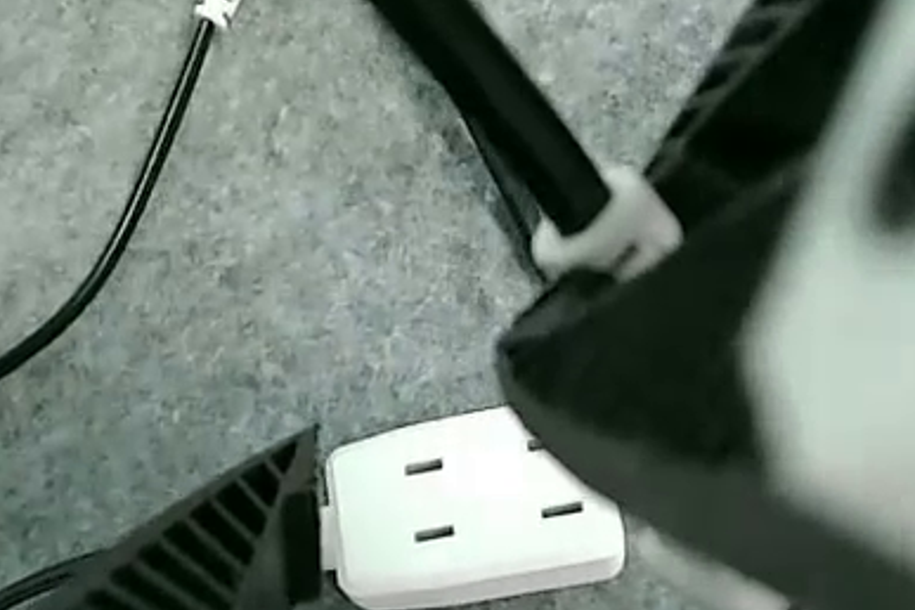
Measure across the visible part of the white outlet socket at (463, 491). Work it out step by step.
True span ≈ 3.2 cm
Endpoints: (451, 417), (482, 601)
Span in the image = sqrt((482 - 451)^2 + (601 - 417)^2) = 187 px
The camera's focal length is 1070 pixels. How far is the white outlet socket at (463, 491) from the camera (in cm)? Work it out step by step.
Distance from the camera = focal length * true span / span in the image = 1070 * 3.2 / 187 = 18.3 cm
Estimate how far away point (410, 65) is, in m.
0.240
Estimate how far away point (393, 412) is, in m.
0.210
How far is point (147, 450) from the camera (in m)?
0.219
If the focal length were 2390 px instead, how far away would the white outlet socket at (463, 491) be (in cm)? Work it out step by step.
Distance from the camera = focal length * true span / span in the image = 2390 * 3.2 / 187 = 40.9 cm
